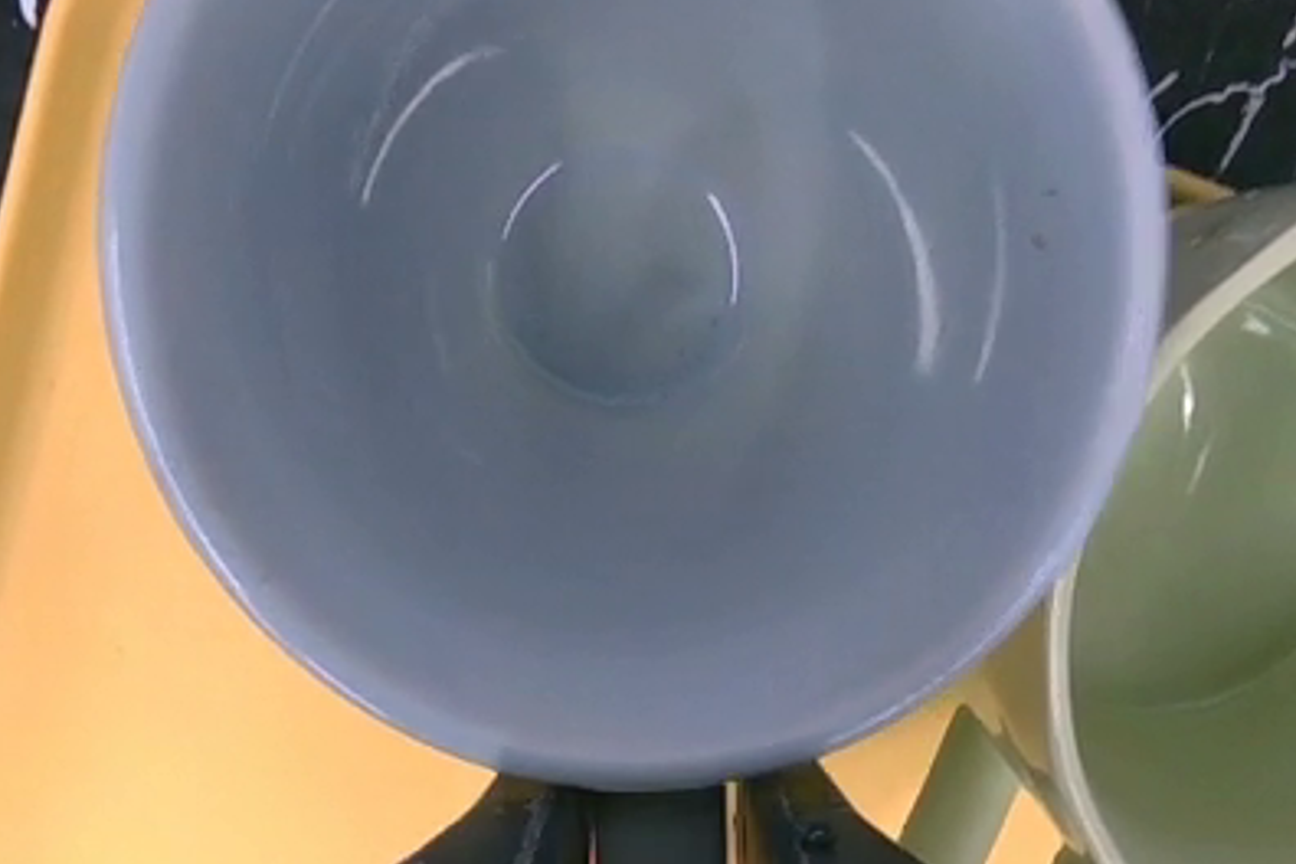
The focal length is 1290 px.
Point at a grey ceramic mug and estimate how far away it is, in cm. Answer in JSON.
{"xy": [636, 194], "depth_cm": 13.8}
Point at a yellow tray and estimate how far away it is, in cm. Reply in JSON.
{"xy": [112, 767], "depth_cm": 20.7}
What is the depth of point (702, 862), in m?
0.121
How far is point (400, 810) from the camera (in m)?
0.211
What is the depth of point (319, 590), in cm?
11.0
